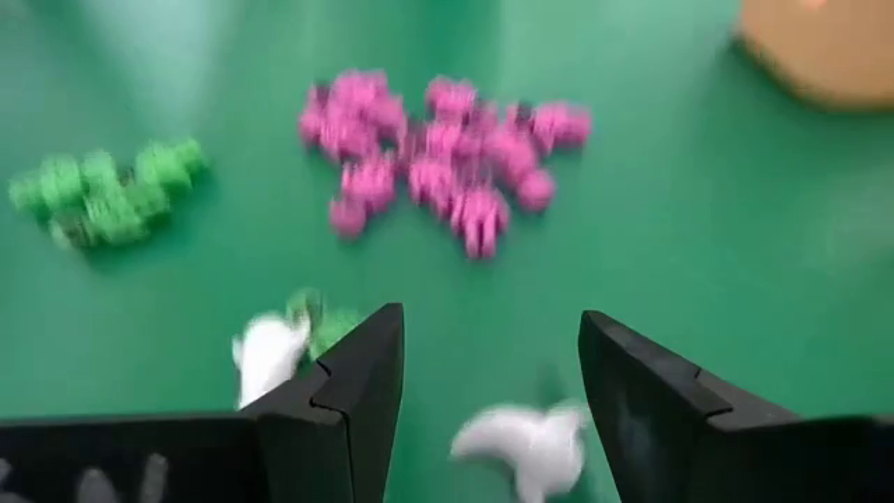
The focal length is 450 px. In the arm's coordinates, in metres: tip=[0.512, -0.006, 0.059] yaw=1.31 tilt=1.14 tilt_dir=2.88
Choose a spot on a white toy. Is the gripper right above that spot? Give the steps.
White toy: at (528, 438)
Spot straight below the gripper: (488, 383)
Gap right in the image ~ 0.009 m
Gap up in the image ~ -0.017 m
Image right, in the arm's axes = (cos(yaw), sin(yaw)) = (cos(1.31), sin(1.31)) = (0.258, 0.966)
Image up, in the arm's axes = (-sin(yaw), cos(yaw)) = (-0.966, 0.258)
Move = gap right * image right + gap up * image up = 0.009 * (0.258, 0.966) + (-0.017) * (-0.966, 0.258) = (0.019, 0.004) m
Target = tip + move = (0.512, -0.006) + (0.019, 0.004) = (0.531, -0.002) m
Distance to move = sqrt(0.019**2 + 0.004**2) = 0.019 m
Lined up (within 0.02 m)? 0.019 < 0.02, so yes
